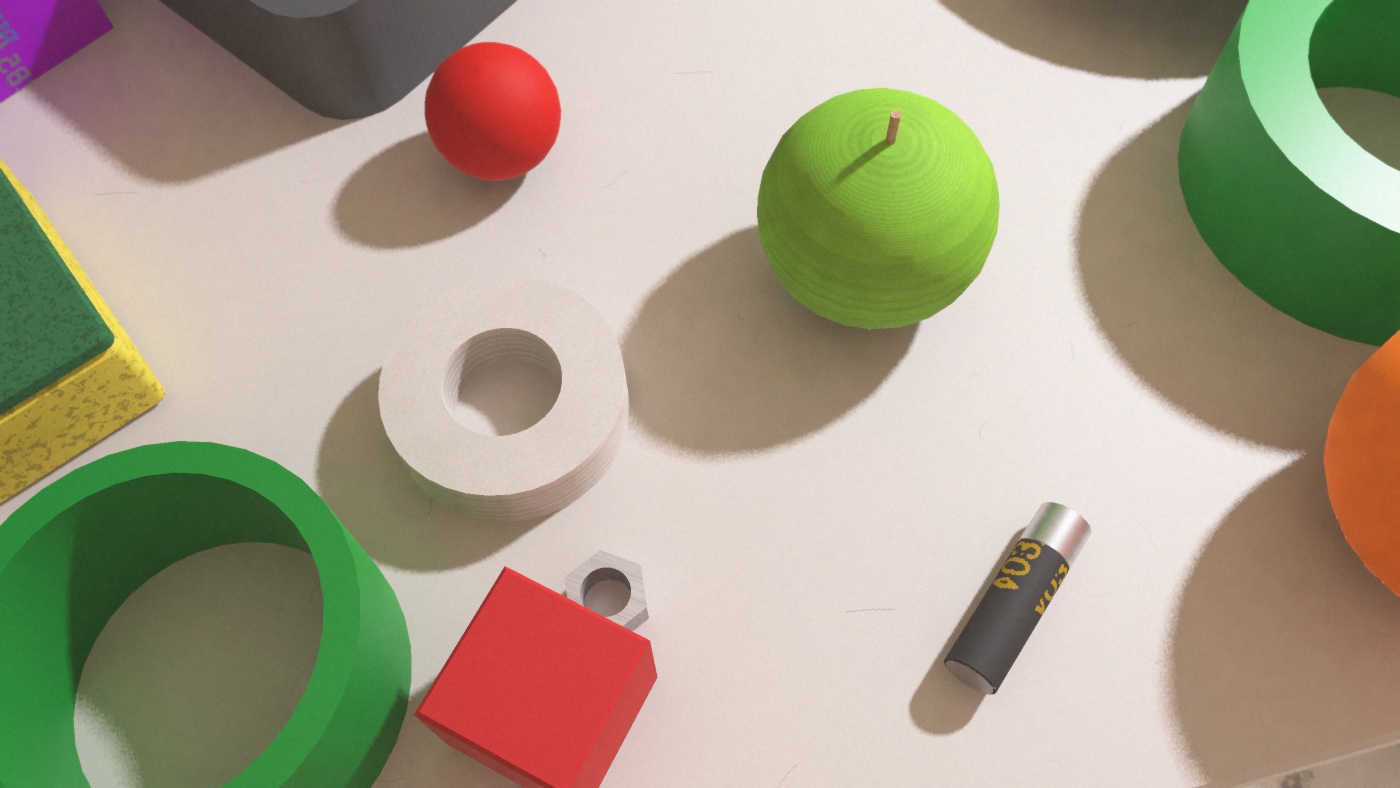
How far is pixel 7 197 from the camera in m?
0.32

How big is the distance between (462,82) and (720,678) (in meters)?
0.18

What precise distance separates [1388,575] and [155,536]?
298mm

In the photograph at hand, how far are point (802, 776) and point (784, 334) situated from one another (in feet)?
0.40

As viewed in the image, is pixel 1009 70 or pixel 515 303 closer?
pixel 515 303

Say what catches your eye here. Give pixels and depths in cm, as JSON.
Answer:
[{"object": "ball", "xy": [492, 111], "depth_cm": 33.4}, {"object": "cube", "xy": [540, 687], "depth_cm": 26.1}]

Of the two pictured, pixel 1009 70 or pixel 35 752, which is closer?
pixel 35 752

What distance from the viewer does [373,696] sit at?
0.885ft

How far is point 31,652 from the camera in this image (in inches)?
11.01

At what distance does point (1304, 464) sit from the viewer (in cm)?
32.2

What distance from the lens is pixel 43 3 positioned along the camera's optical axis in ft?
1.22

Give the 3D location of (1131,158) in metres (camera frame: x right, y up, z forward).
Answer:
(0.132, 0.072, 0.367)

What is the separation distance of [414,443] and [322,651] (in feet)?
0.22

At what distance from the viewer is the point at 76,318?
11.94 inches

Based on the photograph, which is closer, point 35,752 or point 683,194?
point 35,752

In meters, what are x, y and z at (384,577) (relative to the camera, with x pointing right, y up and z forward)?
(-0.081, -0.047, 0.309)

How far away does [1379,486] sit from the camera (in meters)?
0.27

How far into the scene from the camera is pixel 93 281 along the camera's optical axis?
0.35 m
